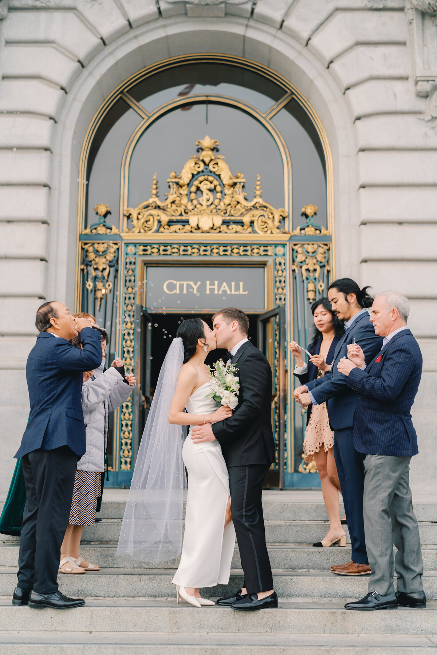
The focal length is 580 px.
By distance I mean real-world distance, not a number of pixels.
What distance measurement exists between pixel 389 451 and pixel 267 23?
7481 mm

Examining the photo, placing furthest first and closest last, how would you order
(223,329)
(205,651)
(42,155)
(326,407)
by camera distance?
1. (42,155)
2. (326,407)
3. (223,329)
4. (205,651)

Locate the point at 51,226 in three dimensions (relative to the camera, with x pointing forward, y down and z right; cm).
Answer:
(845, -147, -243)

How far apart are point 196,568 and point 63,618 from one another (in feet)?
3.28

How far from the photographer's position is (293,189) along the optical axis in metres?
9.33

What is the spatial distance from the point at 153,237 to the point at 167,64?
3.09 meters

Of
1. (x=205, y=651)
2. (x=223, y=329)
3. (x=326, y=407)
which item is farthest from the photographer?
(x=326, y=407)

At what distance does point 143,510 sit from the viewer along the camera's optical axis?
4602 mm

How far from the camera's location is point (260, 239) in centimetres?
902

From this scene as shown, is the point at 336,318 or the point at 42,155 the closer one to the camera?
the point at 336,318

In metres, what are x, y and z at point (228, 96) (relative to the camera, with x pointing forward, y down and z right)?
(9.71, -3.87, 0.17)

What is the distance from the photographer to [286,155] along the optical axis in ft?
31.0

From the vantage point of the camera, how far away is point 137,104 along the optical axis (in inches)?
380

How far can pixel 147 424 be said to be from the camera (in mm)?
4887

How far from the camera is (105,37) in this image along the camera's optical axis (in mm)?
8797

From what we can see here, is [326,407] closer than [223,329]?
No

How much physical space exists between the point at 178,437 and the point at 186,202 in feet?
17.3

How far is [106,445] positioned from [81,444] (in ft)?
2.62

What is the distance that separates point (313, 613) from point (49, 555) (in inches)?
75.6

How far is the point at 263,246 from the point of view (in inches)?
357

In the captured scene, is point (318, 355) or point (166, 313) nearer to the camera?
point (318, 355)

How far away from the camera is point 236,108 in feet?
31.9

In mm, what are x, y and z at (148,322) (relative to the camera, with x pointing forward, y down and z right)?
(8719, -74, -1048)
